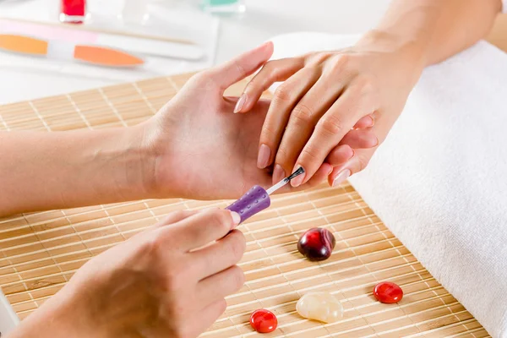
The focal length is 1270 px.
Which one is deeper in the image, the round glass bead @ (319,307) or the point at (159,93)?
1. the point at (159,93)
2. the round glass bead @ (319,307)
1. the point at (159,93)
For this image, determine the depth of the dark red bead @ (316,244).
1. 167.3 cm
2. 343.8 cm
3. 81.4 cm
3. 81.4 cm
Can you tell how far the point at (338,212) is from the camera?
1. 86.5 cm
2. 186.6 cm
1. 86.5 cm
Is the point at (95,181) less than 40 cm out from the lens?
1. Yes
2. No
2. No
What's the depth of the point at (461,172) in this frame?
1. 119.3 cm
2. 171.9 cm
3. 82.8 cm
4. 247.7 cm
3. 82.8 cm
